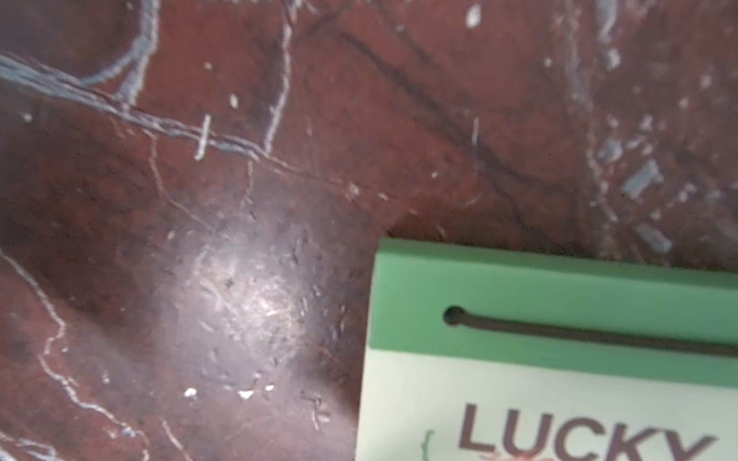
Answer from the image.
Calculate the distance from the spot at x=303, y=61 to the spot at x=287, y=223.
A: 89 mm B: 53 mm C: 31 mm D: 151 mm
C
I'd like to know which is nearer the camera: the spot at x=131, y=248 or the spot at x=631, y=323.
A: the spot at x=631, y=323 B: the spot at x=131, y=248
A
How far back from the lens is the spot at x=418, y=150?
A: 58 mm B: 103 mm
B
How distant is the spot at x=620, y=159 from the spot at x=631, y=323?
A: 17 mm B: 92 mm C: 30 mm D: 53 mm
C
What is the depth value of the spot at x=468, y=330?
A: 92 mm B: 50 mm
A
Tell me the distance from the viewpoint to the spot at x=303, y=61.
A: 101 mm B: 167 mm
A
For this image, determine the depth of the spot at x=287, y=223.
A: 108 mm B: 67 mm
A
